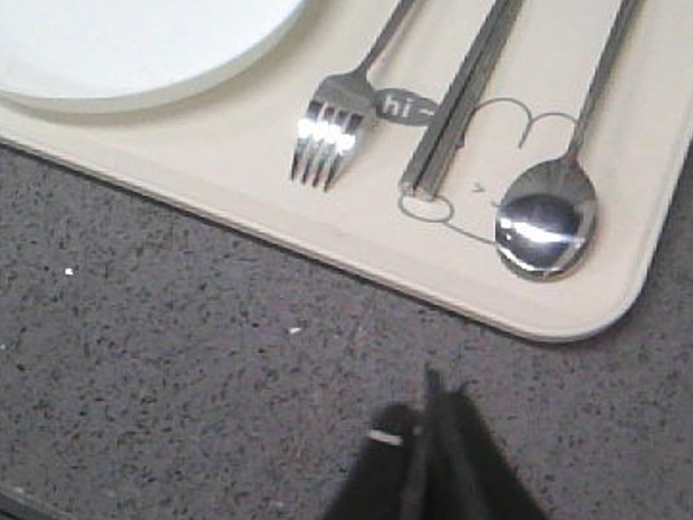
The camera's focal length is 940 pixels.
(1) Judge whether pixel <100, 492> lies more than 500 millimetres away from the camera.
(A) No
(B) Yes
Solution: A
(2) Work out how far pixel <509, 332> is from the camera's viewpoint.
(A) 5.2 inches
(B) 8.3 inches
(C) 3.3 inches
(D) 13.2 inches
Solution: D
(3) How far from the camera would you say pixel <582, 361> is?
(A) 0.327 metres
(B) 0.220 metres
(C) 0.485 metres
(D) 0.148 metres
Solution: A
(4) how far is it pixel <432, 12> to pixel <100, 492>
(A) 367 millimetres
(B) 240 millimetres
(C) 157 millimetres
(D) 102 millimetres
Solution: B
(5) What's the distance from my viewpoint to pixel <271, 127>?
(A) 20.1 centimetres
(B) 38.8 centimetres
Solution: B
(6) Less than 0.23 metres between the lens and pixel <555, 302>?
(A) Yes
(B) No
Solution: B
